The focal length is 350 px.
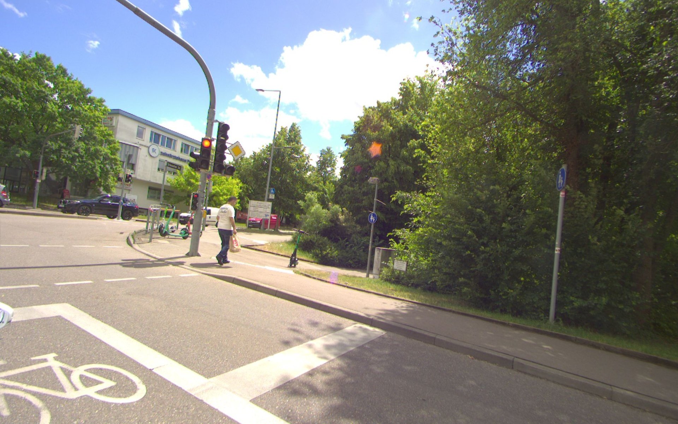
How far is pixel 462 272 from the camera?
784 centimetres

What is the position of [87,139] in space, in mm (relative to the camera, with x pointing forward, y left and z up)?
(30269, 21957, 6822)

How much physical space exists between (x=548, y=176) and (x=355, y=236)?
13892 mm

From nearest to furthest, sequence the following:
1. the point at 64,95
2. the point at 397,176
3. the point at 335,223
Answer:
the point at 335,223 → the point at 397,176 → the point at 64,95

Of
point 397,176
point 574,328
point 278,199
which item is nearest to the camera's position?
point 574,328

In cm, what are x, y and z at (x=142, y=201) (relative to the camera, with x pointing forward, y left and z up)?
(4239, 2409, 237)

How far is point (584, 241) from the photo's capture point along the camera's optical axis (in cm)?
700

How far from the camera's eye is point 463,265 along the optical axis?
8304mm

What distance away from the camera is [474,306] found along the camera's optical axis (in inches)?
325

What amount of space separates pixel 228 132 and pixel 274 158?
1686 centimetres

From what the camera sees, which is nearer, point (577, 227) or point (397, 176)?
point (577, 227)

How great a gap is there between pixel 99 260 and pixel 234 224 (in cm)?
295

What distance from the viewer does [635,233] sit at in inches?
267

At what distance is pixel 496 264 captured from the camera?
7.55 meters

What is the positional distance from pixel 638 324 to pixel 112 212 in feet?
90.6

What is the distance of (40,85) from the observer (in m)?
29.8

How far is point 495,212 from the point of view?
8.08m

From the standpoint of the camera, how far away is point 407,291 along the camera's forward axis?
961 centimetres

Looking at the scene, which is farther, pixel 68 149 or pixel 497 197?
pixel 68 149

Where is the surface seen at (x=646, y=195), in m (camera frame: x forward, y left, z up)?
(7.40, -6.50, 0.54)

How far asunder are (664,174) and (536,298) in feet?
11.8

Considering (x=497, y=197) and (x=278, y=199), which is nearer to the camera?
(x=497, y=197)

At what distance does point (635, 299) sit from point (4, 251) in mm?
12747
